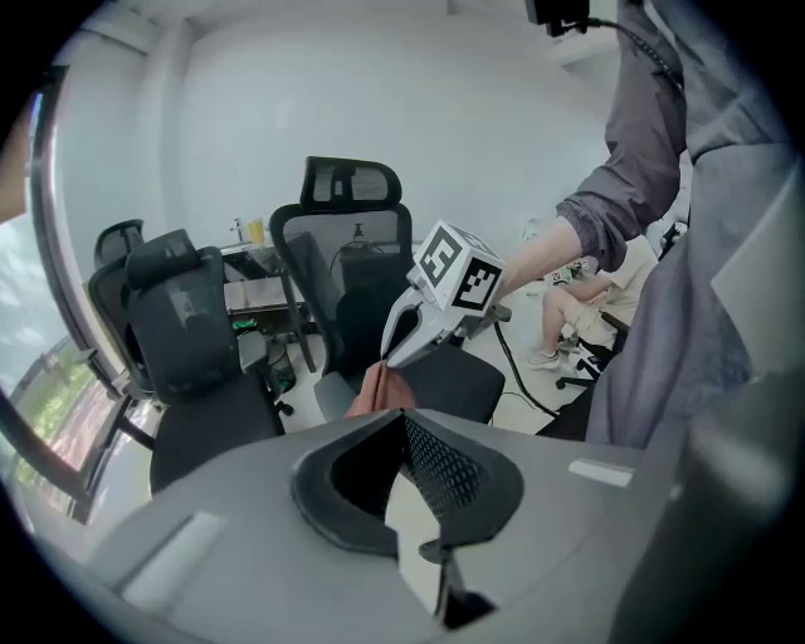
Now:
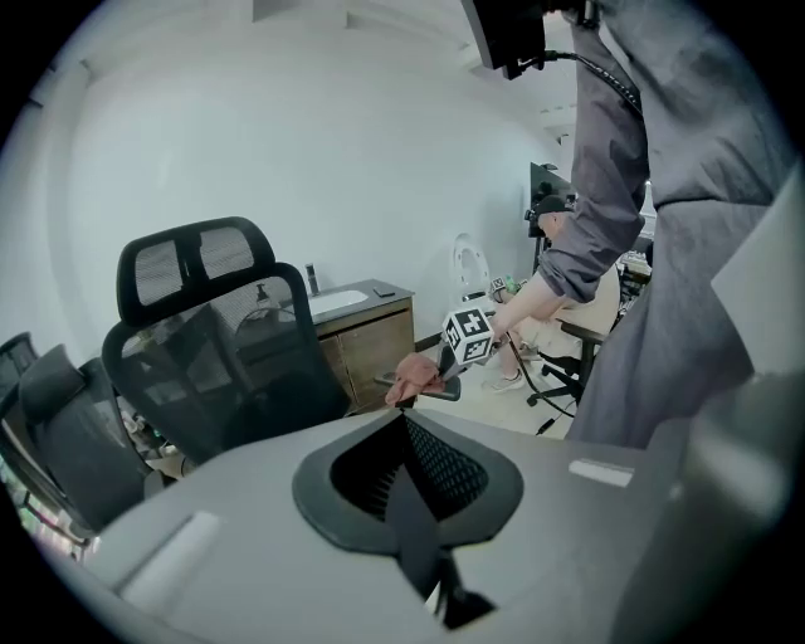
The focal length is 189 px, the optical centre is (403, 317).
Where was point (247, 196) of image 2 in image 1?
[355, 150]
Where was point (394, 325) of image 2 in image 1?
hidden
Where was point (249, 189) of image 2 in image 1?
[358, 144]
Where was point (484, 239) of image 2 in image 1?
hidden
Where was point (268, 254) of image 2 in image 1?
[397, 195]
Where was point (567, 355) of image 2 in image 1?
[602, 344]
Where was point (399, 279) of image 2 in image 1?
hidden
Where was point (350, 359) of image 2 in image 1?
hidden
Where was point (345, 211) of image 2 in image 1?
[436, 178]
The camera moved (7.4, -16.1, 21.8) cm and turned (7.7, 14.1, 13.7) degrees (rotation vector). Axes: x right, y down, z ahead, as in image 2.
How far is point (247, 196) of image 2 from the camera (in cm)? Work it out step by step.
Same point in image 1: (355, 150)
Lens distortion: too large to triangulate
Estimated depth ≈ 77.6 cm
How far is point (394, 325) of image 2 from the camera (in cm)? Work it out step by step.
Same point in image 1: hidden, so can't triangulate
Estimated depth ≈ 93.9 cm
